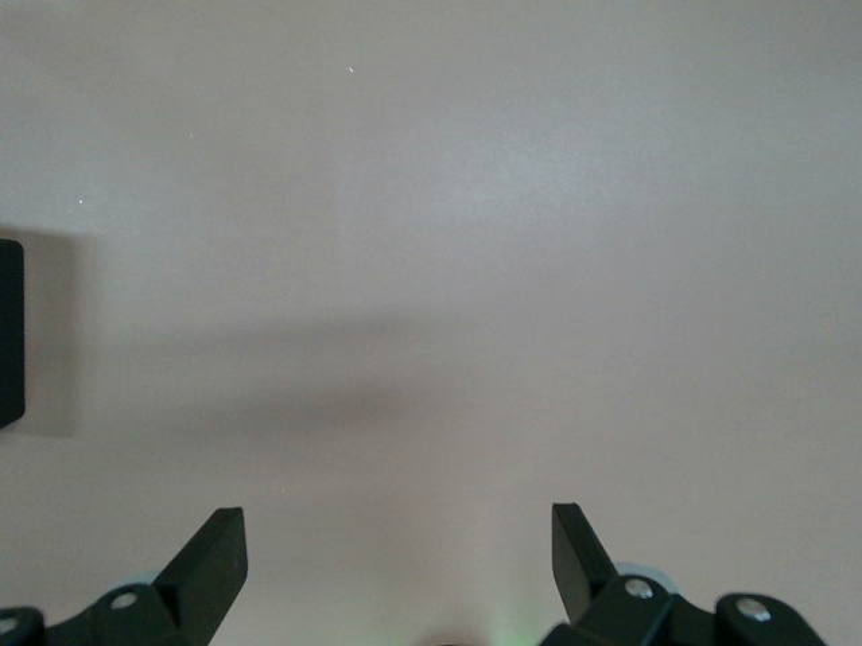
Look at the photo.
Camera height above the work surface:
62.3 centimetres
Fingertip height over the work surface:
47.1 centimetres
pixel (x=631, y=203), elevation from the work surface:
0.0 centimetres
